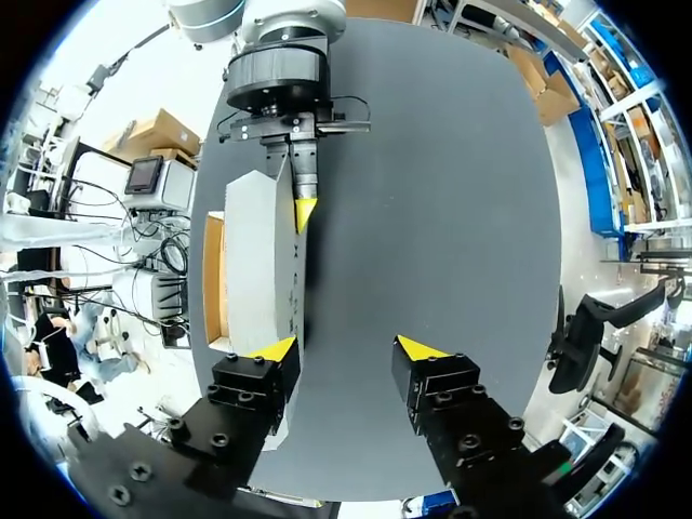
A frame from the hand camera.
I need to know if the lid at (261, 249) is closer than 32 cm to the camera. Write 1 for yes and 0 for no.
1
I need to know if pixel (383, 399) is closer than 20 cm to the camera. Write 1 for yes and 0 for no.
0
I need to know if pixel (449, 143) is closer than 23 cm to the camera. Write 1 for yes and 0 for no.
0
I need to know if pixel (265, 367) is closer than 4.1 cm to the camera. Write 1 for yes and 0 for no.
0
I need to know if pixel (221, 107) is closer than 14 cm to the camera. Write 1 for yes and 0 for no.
0
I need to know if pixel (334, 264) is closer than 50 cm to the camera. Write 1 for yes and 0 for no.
1
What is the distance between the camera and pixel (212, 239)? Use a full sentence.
The camera depth at pixel (212, 239) is 28.9 cm.
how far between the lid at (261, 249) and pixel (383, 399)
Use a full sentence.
Measured in 3D, the distance from the lid at (261, 249) to pixel (383, 399) is 31.4 cm.
